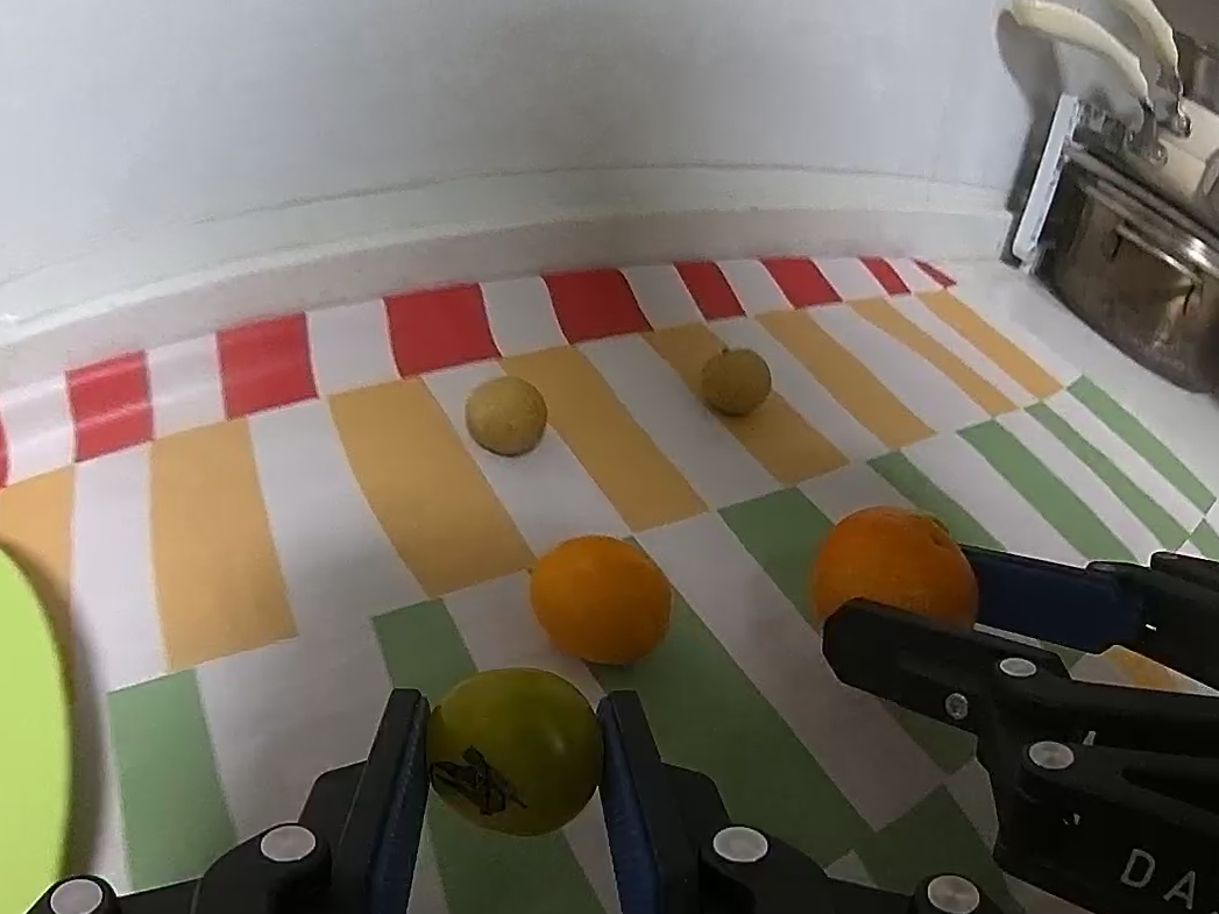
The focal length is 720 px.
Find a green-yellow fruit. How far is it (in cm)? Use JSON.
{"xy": [516, 752], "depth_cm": 10.7}
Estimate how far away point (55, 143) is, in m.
0.193
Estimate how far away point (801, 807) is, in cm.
15.7
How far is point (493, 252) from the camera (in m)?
0.296
